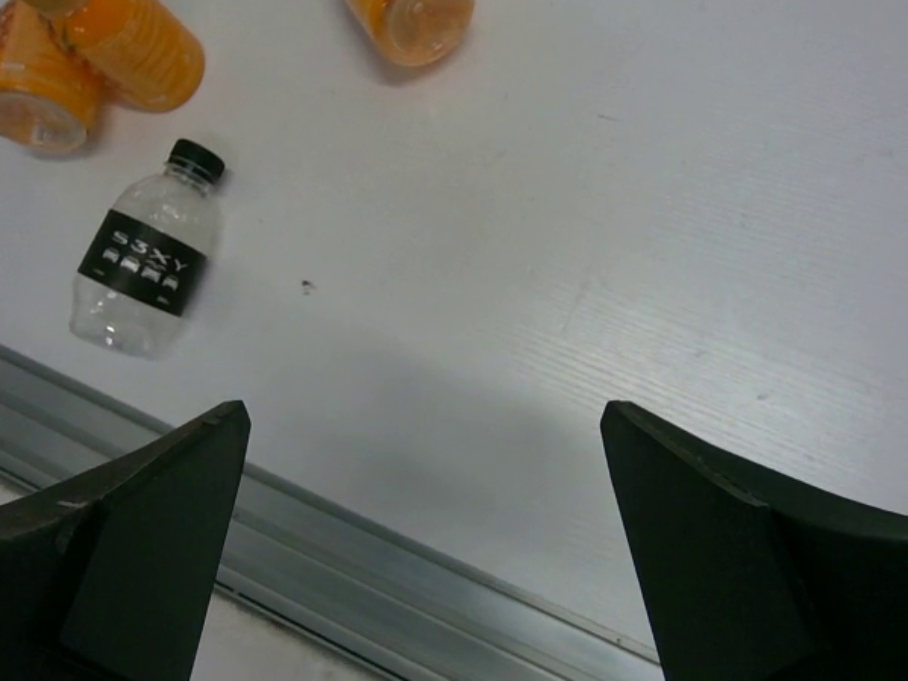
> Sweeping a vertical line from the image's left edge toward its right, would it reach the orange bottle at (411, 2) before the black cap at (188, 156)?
no
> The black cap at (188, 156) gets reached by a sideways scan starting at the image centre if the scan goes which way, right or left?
left
